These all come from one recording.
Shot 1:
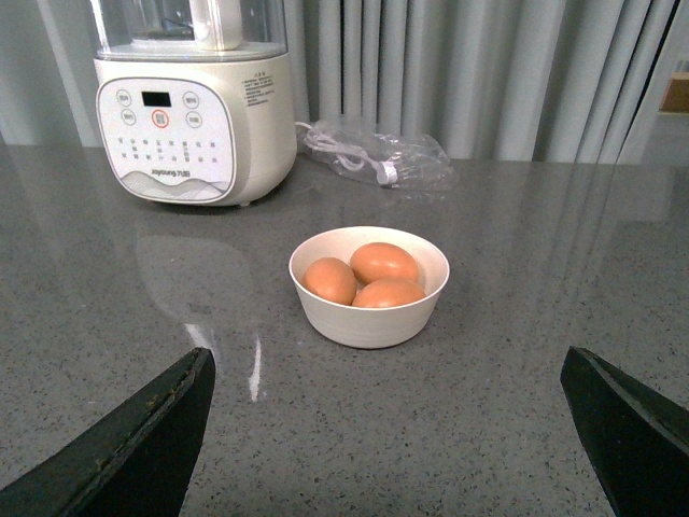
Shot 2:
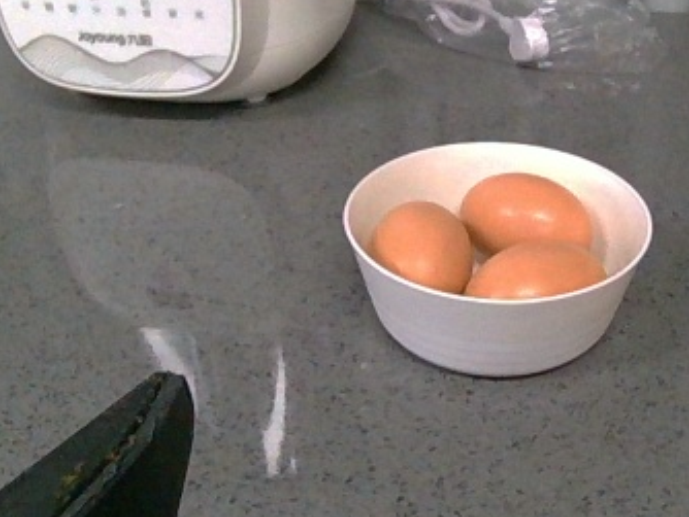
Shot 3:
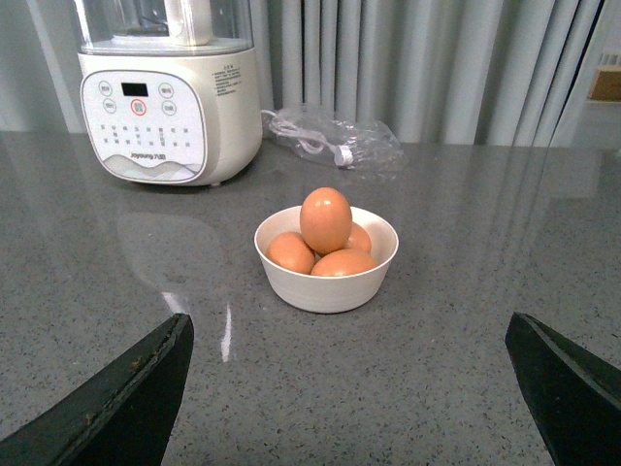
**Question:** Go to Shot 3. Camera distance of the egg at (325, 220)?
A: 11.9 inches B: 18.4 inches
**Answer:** A

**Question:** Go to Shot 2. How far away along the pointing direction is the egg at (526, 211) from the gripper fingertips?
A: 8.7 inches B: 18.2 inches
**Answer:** A

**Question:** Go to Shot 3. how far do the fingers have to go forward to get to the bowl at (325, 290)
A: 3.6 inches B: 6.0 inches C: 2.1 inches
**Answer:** B

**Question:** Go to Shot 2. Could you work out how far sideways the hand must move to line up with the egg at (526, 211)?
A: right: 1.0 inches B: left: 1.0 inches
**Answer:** A

